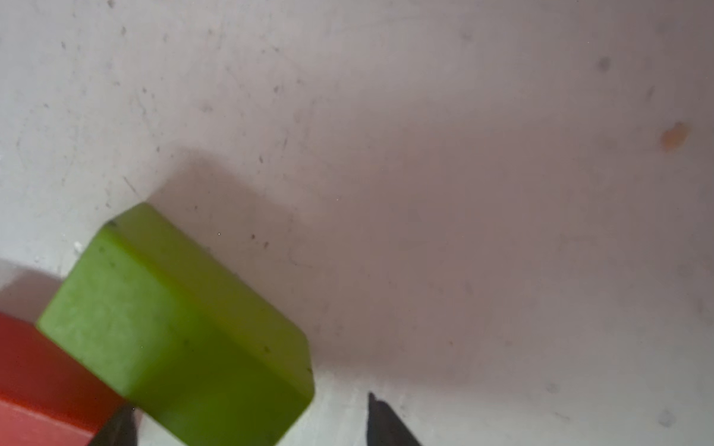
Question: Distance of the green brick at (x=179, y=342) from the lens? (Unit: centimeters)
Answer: 8.6 centimeters

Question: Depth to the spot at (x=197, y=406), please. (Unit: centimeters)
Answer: 9.0 centimeters

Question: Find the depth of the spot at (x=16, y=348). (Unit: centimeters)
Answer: 9.2 centimeters

